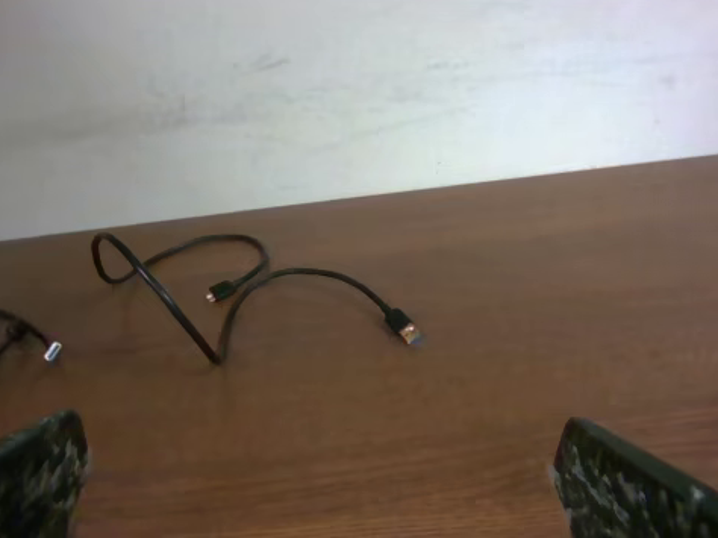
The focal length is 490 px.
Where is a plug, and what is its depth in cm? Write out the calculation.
Pixel: (402, 326)
Opposite edges: (388, 312), (417, 341)
Size in pixels = sqrt((417 - 388)**2 + (341 - 312)**2) = 41 px
True size ~ 3.2 cm
Distance from the camera = focal length * true size / size in pixels = 490 * 3.2 / 41 = 38.2 cm
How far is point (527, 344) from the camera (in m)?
0.36
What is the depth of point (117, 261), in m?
0.55
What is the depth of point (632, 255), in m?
0.44
